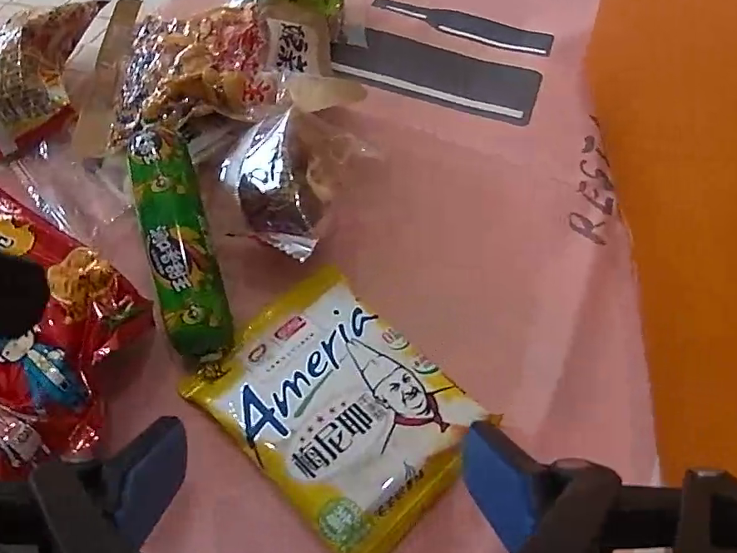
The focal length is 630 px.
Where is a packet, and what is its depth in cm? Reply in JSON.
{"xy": [366, 456], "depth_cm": 17.5}
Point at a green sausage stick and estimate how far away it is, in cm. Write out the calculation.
Location: (190, 291)
Edges: (146, 252), (209, 236)
Span in the image = √((209 − 146)² + (252 − 236)²) = 65 px
Actual span ≈ 2.2 cm
Distance from the camera = focal length × actual span ÷ span in the image = 630 × 2.2 ÷ 65 = 21.3 cm
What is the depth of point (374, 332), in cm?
19.9
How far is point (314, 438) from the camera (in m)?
0.179
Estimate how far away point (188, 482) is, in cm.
18.3
